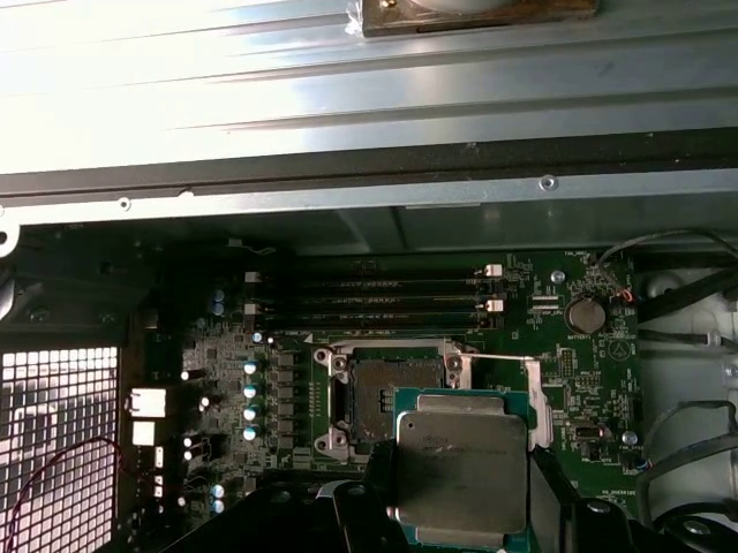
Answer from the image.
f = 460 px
The cpu seen at x=464, y=470 is how far from the camera? Reply in plain English. 0.146 meters from the camera.
Which of the spot at pixel x=488, y=451 and the coin battery seen at x=586, y=313 is the camera farther from? Reply in plain English. I'd go with the coin battery seen at x=586, y=313.
What's the distance to the spot at pixel x=391, y=55 from the camera position? Reply in plain English. The depth is 0.321 meters.
From the camera, how far is the spot at pixel x=649, y=59? Reply in plain English. Around 0.290 meters.
Measure how far the spot at pixel x=588, y=289 and the cpu seen at x=464, y=470 are from each other. Reply in plain English. It's about 0.170 meters.
Estimate depth: the spot at pixel x=630, y=297. Reply in plain English. Somewhere near 0.251 meters.
